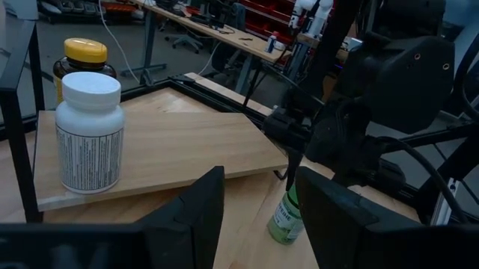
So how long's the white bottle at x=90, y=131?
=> 13.7 centimetres
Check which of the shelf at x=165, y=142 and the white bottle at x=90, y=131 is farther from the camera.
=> the shelf
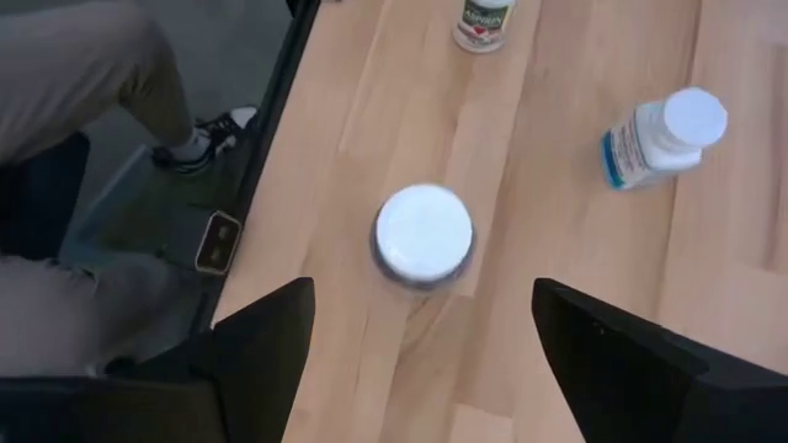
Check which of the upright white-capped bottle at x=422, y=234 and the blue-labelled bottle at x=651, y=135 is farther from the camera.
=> the blue-labelled bottle
